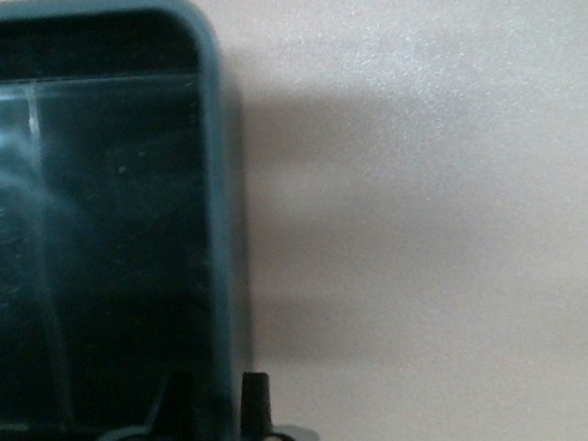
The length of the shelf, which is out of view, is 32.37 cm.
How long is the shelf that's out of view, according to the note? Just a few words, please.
32.37 cm
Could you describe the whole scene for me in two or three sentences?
A dark container with a rounded corner and a bluish-grey rim fills the left side of the view. The rest is a pale, slightly speckled surface with soft shadows across it. At the bottom edge, some dark parts that look like the gripper's poke into the frame.
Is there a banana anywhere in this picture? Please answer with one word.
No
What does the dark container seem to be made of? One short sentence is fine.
It seems to be made of plastic.
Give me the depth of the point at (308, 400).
The point at (308, 400) lies at roughly 9.8 in from the camera.
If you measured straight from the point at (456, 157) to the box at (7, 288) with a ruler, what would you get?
The distance from the point at (456, 157) to the box at (7, 288) is 7.6 in.
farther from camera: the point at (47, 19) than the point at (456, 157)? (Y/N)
N
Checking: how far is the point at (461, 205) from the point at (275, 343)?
The distance from the point at (461, 205) to the point at (275, 343) is 3.9 in.
